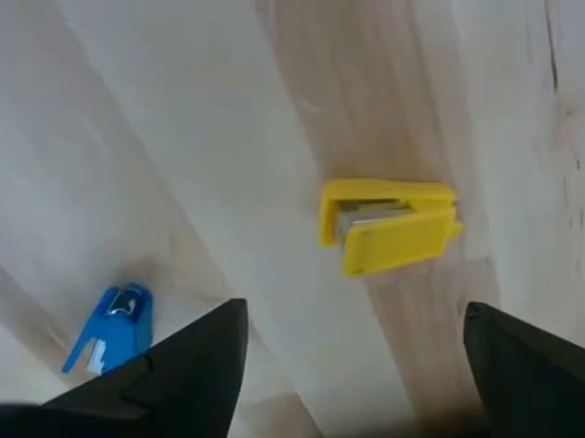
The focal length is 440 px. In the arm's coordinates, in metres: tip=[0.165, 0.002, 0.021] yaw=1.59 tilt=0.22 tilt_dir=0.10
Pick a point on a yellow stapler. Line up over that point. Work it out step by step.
Yellow stapler: pixel (389, 227)
Spot straight below the gripper: (356, 286)
Offset right in the picture ≈ 0.008 m
Offset up in the picture ≈ 0.017 m
Picture right, in the arm's axes = (cos(yaw), sin(yaw)) = (cos(1.59), sin(1.59)) = (-0.019, 1.000)
Picture up, in the arm's axes = (-sin(yaw), cos(yaw)) = (-1.000, -0.019)
Move = offset right × picture right + offset up × picture up = 0.008 × (-0.019, 1.000) + 0.017 × (-1.000, -0.019) = (-0.017, 0.008) m
New position = tip + move = (0.165, 0.002) + (-0.017, 0.008) = (0.148, 0.010) m
Distance to move = √((-0.017)² + 0.008²) = 0.019 m
Lined up already (within 0.02 m)? 0.019 < 0.02, so yes
